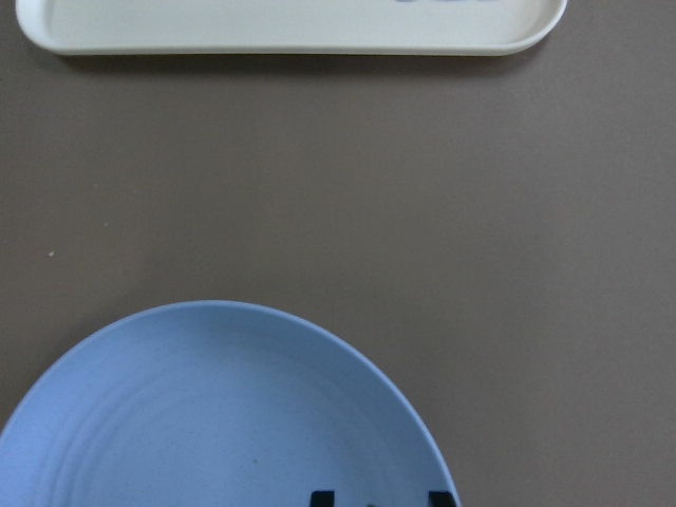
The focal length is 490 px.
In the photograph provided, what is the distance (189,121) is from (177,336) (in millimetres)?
119

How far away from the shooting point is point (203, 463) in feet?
0.790

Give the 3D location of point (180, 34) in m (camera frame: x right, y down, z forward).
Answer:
(-0.091, -0.125, 0.280)

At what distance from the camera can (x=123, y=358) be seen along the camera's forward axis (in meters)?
0.240

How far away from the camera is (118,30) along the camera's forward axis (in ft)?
0.936

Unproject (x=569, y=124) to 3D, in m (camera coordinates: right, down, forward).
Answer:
(0.117, -0.065, 0.248)

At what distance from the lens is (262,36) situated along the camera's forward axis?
0.273 metres

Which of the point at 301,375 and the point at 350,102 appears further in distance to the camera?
the point at 350,102

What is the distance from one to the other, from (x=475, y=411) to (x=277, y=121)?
18.1 centimetres

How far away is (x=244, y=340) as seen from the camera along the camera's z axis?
0.238 m

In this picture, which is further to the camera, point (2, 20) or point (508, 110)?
point (2, 20)

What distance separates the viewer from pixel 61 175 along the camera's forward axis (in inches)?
10.96

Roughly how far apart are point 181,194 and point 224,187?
2.5 cm

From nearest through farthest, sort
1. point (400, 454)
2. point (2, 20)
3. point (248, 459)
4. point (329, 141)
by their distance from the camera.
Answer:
1. point (400, 454)
2. point (248, 459)
3. point (329, 141)
4. point (2, 20)

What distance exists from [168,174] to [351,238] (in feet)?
0.355

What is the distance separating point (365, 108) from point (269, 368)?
0.144 metres

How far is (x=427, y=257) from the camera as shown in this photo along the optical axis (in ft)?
0.809

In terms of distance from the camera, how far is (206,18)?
27.9 cm

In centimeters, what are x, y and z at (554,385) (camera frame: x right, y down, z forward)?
(10.1, 6.3, 23.1)

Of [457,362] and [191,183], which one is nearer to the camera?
[457,362]

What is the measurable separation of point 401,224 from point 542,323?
0.083 metres

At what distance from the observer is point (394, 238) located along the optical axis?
0.250 metres

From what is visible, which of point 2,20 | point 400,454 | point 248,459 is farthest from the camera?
point 2,20
